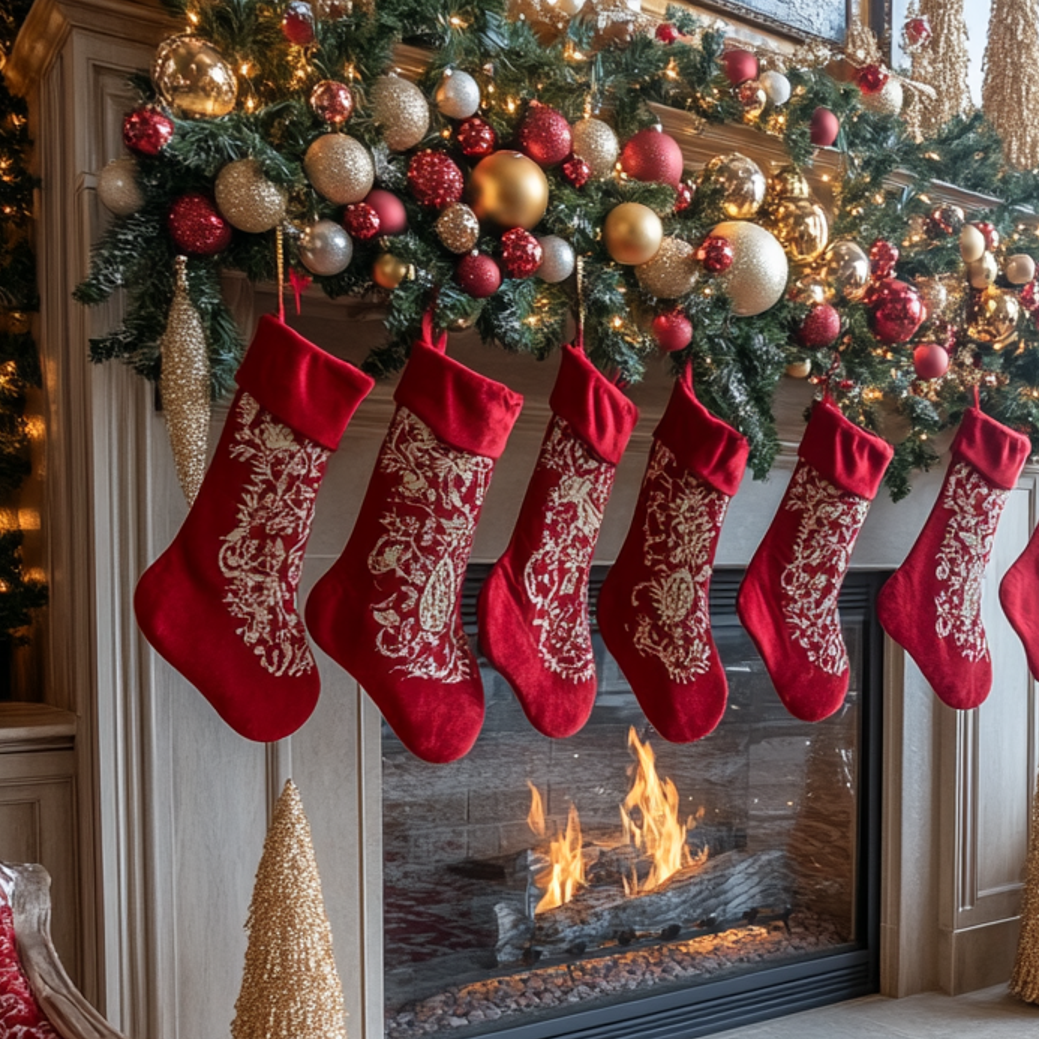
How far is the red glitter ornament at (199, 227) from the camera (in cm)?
198.9
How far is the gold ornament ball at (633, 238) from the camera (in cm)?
233.6
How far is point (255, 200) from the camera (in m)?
1.992
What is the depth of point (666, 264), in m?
2.412
